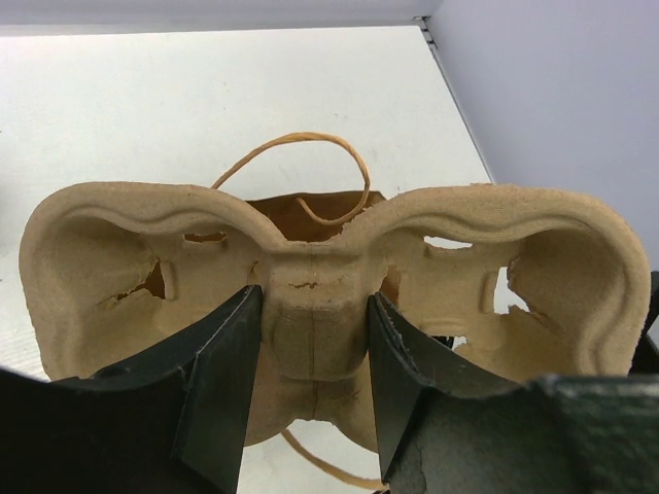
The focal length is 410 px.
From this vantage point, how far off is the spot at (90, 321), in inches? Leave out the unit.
5.8
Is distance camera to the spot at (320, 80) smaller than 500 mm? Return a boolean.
false
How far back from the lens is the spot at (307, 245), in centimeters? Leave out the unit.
13.3
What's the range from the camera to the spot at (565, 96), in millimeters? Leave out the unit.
679
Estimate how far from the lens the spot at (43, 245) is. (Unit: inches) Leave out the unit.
5.3
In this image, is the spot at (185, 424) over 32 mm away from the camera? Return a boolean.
true
